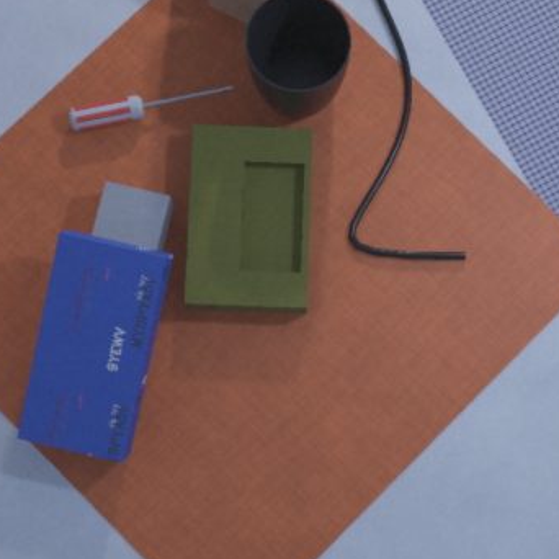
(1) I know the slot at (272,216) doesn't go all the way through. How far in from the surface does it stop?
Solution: About 1 centimetre
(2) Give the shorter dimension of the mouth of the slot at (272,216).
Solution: About 5 centimetres
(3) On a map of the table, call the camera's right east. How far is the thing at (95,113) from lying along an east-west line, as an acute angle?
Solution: About 12°
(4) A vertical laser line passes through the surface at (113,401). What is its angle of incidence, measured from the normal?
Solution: About 16°
